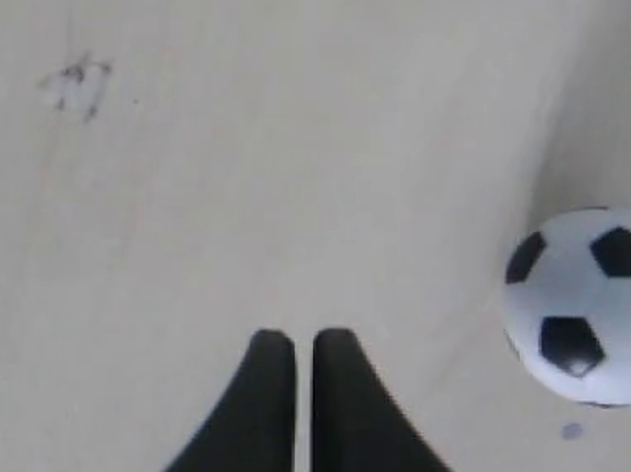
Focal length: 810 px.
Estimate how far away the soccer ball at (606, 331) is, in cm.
14.0
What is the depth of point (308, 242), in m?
0.16
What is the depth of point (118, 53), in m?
0.14
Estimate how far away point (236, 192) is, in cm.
15.2
